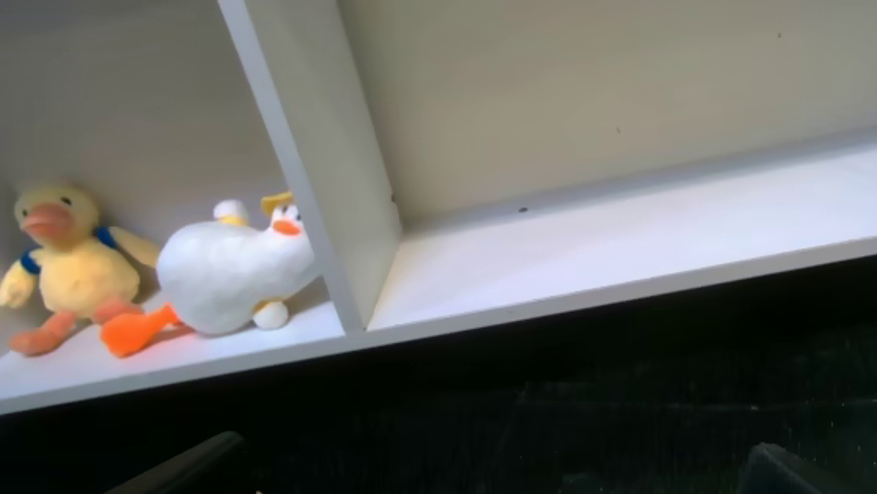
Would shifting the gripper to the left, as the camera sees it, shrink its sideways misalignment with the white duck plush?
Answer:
yes
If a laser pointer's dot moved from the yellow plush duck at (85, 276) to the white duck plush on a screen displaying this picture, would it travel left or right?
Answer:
right
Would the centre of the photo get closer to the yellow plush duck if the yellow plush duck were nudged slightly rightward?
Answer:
yes
